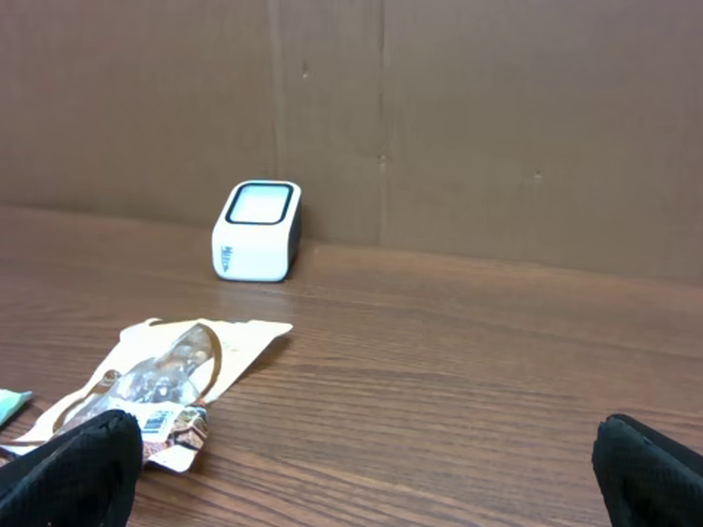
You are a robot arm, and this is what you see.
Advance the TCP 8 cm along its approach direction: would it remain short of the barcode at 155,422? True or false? true
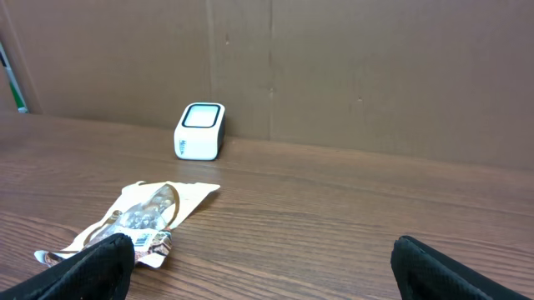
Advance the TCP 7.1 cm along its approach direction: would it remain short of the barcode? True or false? true
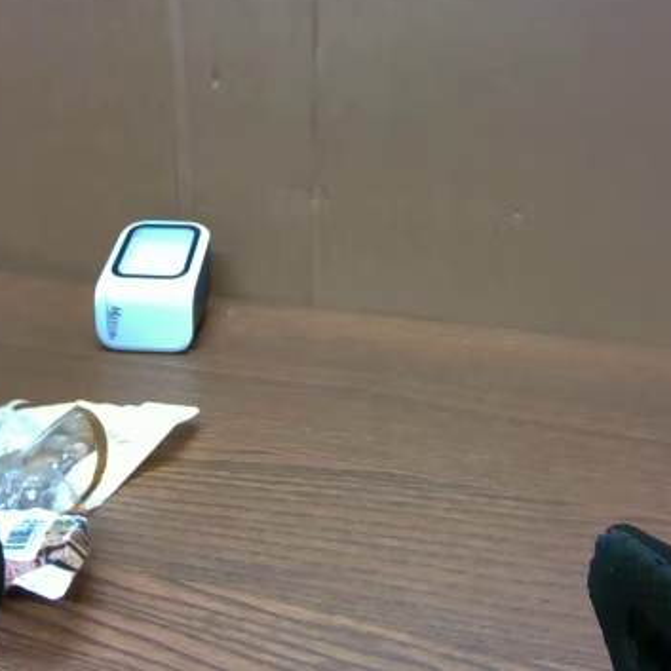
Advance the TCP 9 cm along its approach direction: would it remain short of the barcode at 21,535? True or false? true
